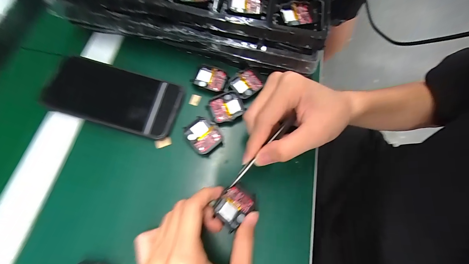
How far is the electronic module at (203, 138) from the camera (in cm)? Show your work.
Edge pixels: (192, 122), (214, 148)
True size ≈ 4.3 cm
Size in the image = √((214 − 192)² + (148 − 122)²) = 34 px
Focal length ≈ 200 px
Depth = focal length × true size ÷ size in the image = 200 × 4.3 ÷ 34 = 25.3 cm
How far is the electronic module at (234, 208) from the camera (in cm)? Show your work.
Edge pixels: (222, 223), (252, 194)
True size ≈ 4.7 cm
Size in the image = √((252 − 222)² + (223 − 194)²) = 42 px
Depth = focal length × true size ÷ size in the image = 200 × 4.7 ÷ 42 = 22.4 cm
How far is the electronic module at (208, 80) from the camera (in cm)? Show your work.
Edge pixels: (196, 73), (226, 82)
True size ≈ 4.2 cm
Size in the image = √((226 − 196)² + (82 − 73)²) = 31 px
Depth = focal length × true size ÷ size in the image = 200 × 4.2 ÷ 31 = 27.1 cm
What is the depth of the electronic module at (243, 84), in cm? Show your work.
Edge pixels: (236, 92), (258, 73)
True size ≈ 3.9 cm
Size in the image = √((258 − 236)² + (92 − 73)²) = 29 px
Depth = focal length × true size ÷ size in the image = 200 × 3.9 ÷ 29 = 26.9 cm
